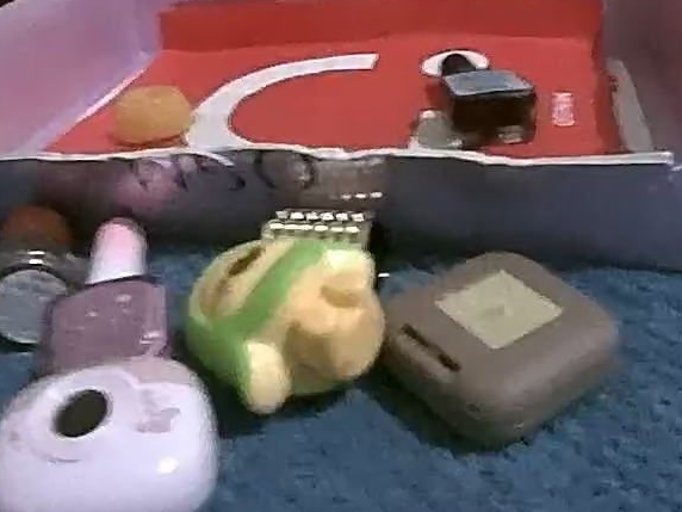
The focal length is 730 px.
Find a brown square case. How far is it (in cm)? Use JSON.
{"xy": [502, 343], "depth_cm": 16.0}
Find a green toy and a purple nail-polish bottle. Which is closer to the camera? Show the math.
Green toy: at (286, 313), depth ≈ 15.8 cm
Purple nail-polish bottle: at (100, 319), depth ≈ 17.9 cm
Compare the depths: 15.8 < 17.9
Closer: green toy
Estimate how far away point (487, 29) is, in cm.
36.5
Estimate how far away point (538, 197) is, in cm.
19.2
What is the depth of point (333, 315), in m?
0.158
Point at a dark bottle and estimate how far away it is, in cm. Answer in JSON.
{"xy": [483, 100], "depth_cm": 26.0}
